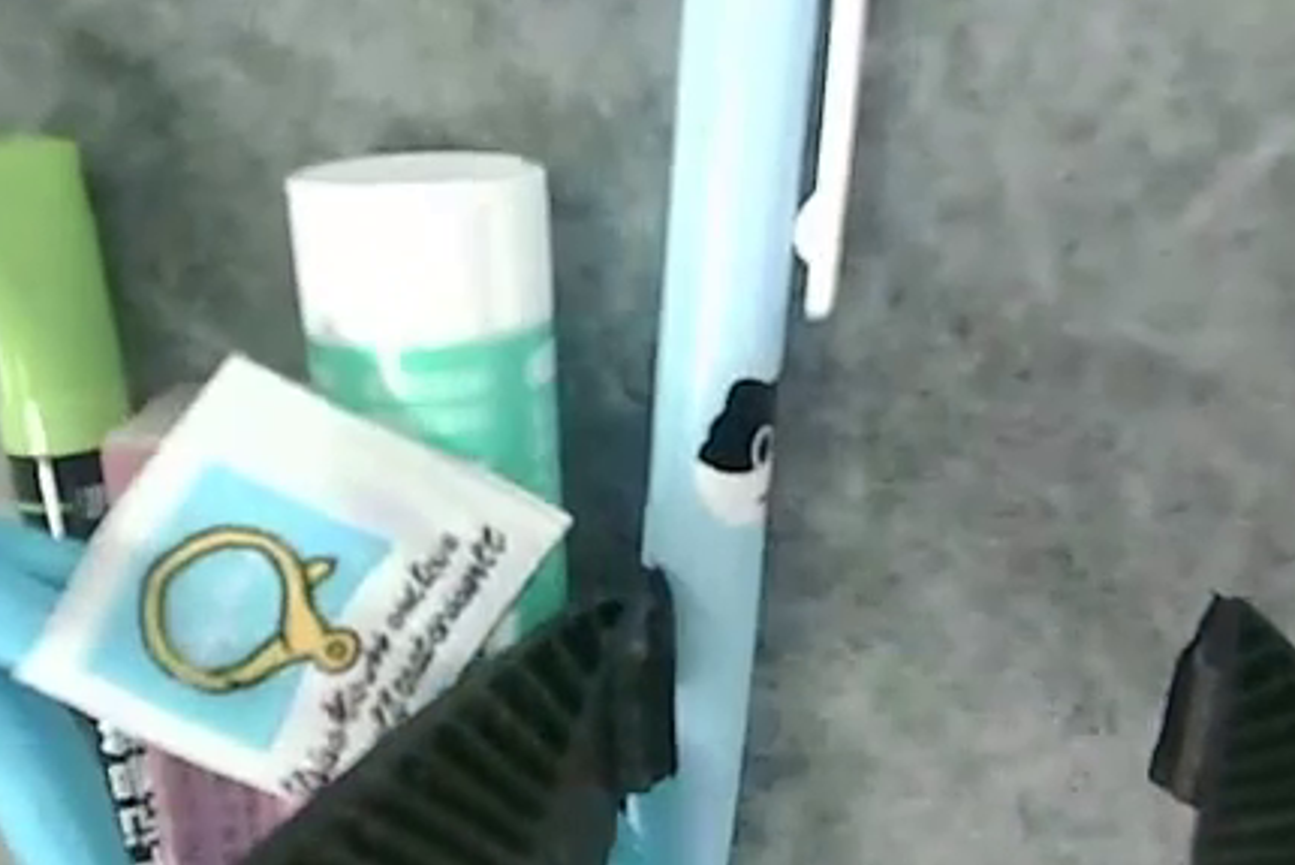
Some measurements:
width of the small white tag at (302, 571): 2.8 centimetres.
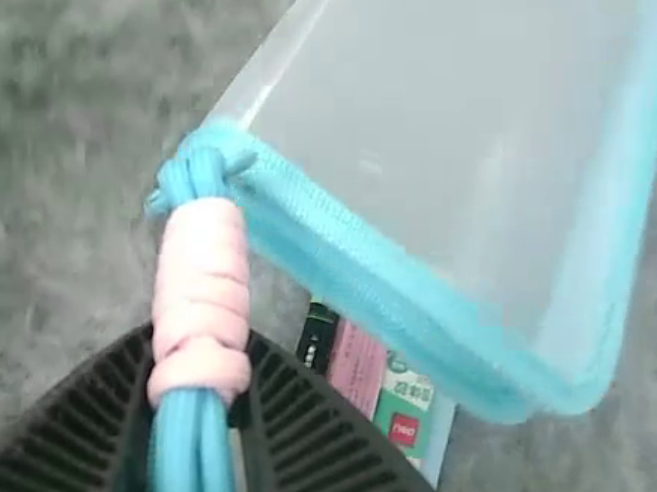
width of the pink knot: 1.7 centimetres.
